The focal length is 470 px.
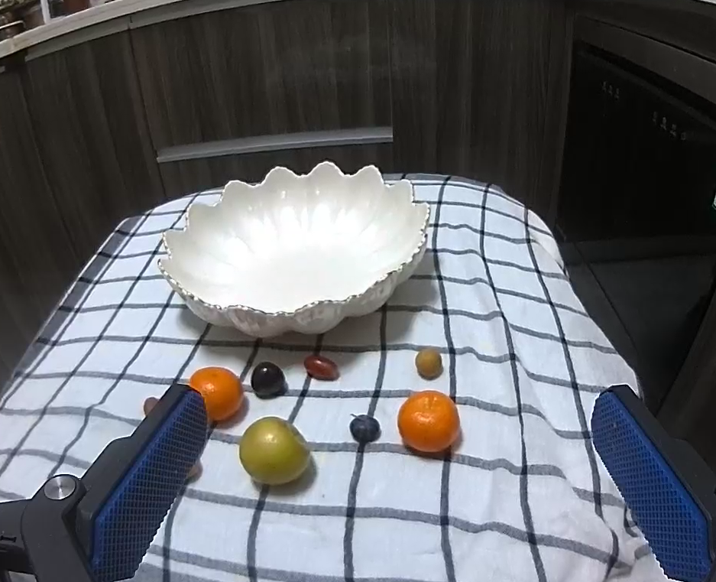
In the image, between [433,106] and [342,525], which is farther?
[433,106]

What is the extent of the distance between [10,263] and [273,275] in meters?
0.90

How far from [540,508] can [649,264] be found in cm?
56.8

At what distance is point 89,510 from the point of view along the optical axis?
6.5 centimetres

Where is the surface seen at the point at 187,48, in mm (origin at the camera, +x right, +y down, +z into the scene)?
(-387, -518, 887)

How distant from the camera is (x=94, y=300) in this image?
0.49 m

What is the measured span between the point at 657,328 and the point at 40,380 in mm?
843

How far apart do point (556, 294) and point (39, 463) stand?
50.5 centimetres

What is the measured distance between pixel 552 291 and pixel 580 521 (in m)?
0.25

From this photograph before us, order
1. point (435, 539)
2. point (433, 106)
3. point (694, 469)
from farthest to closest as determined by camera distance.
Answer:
point (433, 106) > point (435, 539) > point (694, 469)

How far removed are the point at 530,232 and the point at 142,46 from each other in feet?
3.00

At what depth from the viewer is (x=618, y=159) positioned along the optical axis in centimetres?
71.5

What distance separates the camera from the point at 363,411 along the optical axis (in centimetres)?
35.9

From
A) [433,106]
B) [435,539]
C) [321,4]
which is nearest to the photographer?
[435,539]

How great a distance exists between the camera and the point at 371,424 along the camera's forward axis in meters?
0.33

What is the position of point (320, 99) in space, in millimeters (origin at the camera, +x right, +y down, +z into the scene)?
(-87, -414, 963)

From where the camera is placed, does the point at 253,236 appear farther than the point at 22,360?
Yes

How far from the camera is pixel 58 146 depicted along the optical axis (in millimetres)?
1023

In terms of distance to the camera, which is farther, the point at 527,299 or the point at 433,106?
the point at 433,106

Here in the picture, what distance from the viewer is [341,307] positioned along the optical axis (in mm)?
377

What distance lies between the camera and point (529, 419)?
0.31 m

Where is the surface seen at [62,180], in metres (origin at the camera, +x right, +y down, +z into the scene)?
(-0.822, -0.280, 1.085)

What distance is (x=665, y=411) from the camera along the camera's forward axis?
2.040 feet
